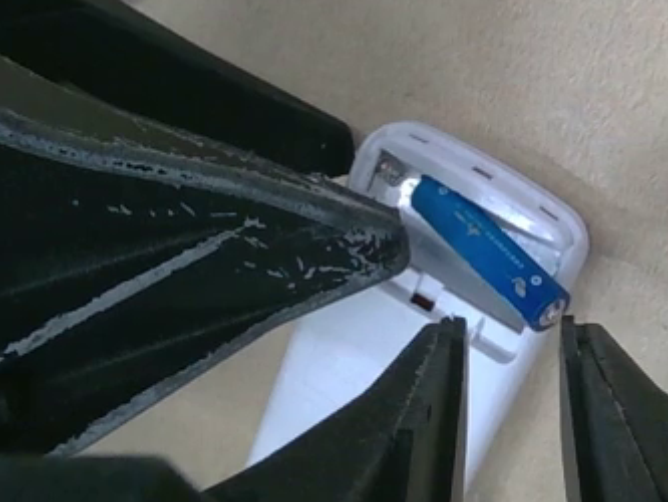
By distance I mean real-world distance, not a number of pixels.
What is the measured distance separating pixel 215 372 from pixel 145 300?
0.345ft

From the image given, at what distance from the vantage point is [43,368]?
0.16 meters

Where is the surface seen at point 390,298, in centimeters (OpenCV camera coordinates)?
(1.3, 1.0, 19.7)

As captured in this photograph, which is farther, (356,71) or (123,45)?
(356,71)

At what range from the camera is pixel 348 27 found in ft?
0.66

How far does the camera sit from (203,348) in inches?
6.57

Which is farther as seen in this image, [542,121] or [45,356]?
[542,121]

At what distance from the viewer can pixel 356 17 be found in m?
0.20

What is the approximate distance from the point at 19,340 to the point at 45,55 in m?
0.05

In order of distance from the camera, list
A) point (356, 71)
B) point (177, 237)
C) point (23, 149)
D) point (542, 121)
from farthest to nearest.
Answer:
point (356, 71)
point (542, 121)
point (177, 237)
point (23, 149)

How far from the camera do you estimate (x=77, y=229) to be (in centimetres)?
14.6

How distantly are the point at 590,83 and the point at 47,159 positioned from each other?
0.10 m

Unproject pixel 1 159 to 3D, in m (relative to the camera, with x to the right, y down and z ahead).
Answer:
(-0.046, -0.013, 0.135)

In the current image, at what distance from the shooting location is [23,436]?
0.16m

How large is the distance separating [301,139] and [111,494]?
157mm

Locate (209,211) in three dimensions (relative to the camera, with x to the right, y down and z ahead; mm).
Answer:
(-20, -7, 154)

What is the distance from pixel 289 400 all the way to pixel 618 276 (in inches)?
3.42

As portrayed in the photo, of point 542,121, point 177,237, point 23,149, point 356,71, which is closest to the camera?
point 23,149

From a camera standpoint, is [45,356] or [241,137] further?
[241,137]

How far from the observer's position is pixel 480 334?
18.8 centimetres

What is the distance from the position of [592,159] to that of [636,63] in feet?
0.07

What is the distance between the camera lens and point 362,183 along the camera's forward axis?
194mm

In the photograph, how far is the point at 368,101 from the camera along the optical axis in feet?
0.67
